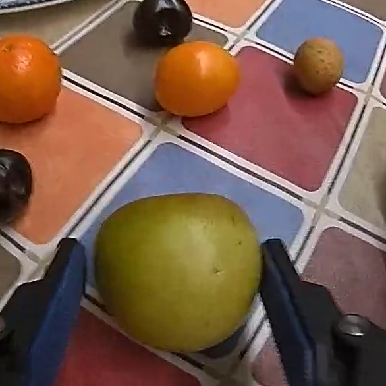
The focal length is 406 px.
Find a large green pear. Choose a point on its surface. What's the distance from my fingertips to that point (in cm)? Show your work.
Where the fingertips would meet: pixel (169, 250), depth ≈ 13.1 cm
Large green pear: pixel (178, 270), depth ≈ 9.4 cm
Forward = object depth − fingertip depth = 9.4 − 13.1 = -3.7 cm
Right of the fingertips ≈ 0.2 cm
Down from the fingertips ≈ -0.5 cm
Distance = √(forward² + right² + down²) = √((-3.7)² + 0.2² + (-0.5)²) = 3.7 cm
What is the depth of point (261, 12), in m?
0.229
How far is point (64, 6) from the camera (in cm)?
22.6
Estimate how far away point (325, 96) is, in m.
0.189
